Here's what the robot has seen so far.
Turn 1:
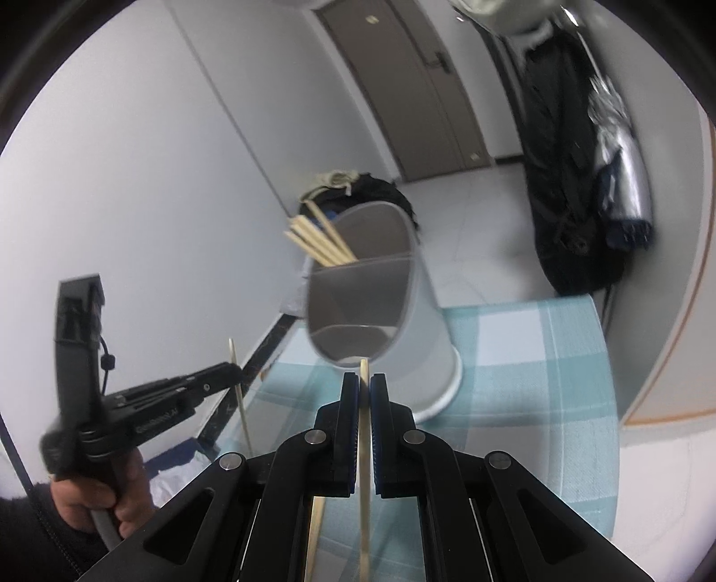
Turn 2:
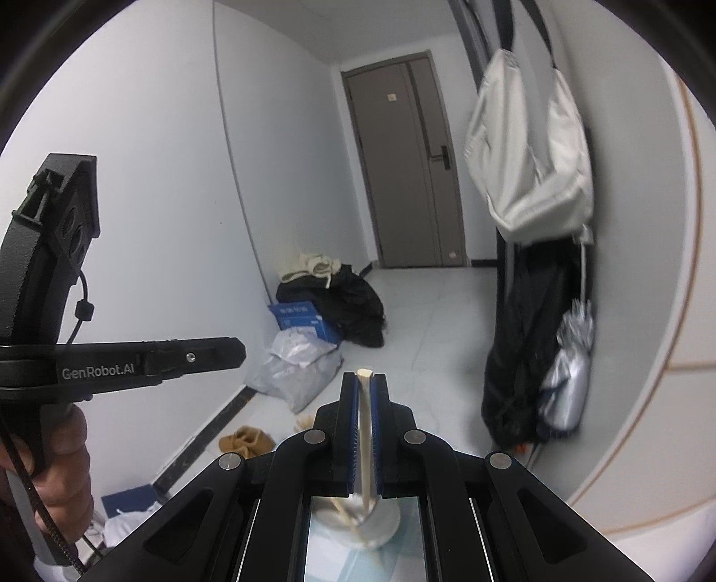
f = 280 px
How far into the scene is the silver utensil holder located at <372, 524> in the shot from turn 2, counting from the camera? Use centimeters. 25.9
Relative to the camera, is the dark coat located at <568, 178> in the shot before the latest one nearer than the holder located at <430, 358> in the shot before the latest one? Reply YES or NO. NO
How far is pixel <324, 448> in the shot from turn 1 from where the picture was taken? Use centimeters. 7.4
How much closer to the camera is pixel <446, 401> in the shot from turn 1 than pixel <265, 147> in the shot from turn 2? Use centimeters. 109.3
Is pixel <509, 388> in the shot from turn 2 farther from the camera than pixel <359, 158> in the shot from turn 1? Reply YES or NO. NO
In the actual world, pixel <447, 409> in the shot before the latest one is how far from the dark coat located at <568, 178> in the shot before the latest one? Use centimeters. 34.7
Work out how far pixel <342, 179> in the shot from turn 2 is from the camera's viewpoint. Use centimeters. 217.1
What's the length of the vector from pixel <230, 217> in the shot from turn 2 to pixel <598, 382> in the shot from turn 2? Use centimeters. 144.4
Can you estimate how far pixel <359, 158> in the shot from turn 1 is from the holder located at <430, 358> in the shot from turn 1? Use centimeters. 215.3
